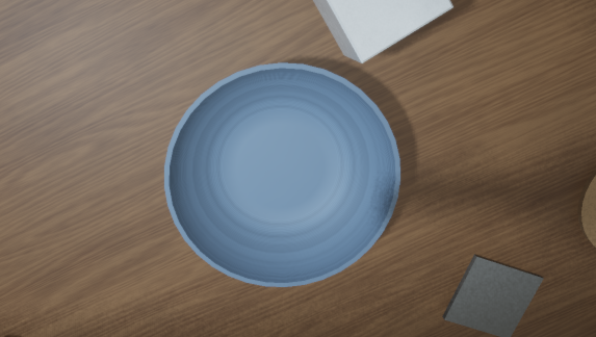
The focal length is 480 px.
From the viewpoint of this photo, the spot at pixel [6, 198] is 316mm away.
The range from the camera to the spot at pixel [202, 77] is 304mm.
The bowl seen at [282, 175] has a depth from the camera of 325mm.
